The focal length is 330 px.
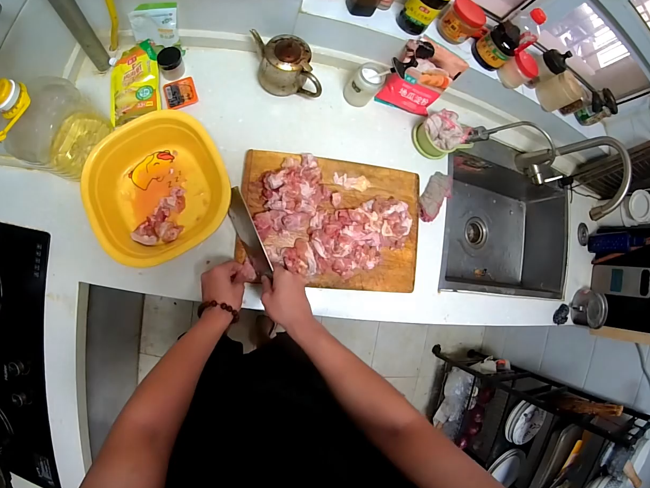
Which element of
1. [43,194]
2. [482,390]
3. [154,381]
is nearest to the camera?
[154,381]

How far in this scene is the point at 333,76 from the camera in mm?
709

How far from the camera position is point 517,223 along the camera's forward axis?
1101mm

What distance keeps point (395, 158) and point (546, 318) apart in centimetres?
70.9

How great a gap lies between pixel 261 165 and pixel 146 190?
24.9cm

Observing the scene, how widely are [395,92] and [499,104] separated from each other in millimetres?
326

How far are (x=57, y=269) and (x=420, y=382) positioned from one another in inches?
66.91

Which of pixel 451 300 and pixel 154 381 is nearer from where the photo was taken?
pixel 154 381

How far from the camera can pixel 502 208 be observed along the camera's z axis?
108.5 cm

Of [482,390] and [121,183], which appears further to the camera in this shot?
[482,390]

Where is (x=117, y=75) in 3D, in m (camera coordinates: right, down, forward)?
(-0.469, -0.400, 0.576)

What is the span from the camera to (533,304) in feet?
2.776

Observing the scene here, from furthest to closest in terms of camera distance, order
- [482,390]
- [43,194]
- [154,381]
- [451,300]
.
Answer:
[482,390] → [451,300] → [43,194] → [154,381]

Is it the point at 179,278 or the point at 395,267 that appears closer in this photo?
the point at 179,278

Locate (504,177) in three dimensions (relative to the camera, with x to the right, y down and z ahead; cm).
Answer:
(63.8, -23.0, 101.5)

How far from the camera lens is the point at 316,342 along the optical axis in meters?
0.479

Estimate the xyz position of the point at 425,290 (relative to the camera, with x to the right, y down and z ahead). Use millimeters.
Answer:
(247, 112, 773)

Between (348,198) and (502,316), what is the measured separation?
56.2 cm

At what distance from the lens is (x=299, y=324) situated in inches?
19.74

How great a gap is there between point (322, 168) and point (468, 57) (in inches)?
18.03

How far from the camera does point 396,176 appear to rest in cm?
72.4

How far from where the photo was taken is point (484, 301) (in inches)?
31.53

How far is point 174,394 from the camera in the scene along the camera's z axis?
357 mm
